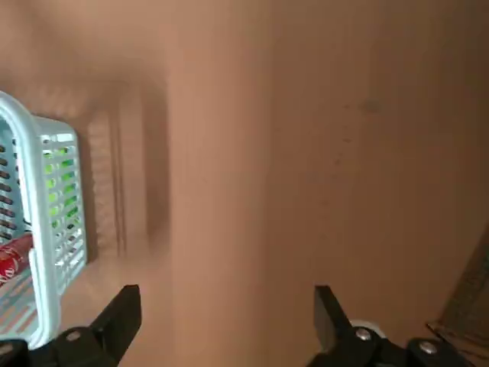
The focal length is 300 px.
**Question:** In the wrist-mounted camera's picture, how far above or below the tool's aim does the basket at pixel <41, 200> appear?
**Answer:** 0.7 inches up

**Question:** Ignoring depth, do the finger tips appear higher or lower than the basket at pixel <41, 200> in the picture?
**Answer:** Lower

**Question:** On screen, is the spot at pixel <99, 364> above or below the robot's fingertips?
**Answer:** Below

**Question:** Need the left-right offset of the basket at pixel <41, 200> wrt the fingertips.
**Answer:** 8.6 inches to the left

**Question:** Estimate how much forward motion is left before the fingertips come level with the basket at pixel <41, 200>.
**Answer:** Roughly 6.7 inches

